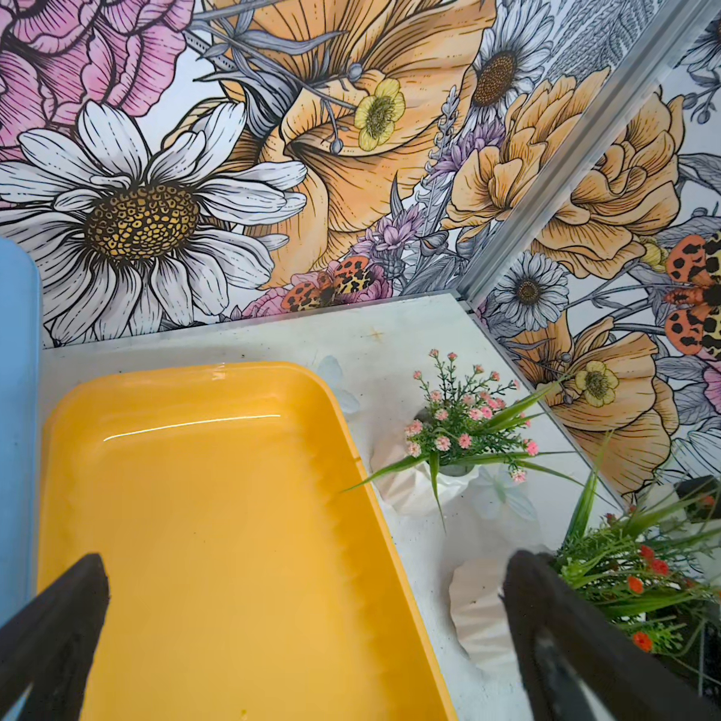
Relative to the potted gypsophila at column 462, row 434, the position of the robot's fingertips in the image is lower.
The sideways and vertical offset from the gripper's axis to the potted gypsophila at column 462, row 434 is 5.1 inches to the right and 5.0 inches down.
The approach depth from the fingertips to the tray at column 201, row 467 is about 9.3 inches.
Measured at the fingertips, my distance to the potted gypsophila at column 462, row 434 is 11.0 inches.
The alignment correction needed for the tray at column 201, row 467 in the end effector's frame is 4.2 inches to the left and 7.2 inches down.
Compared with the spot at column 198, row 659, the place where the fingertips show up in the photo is higher.
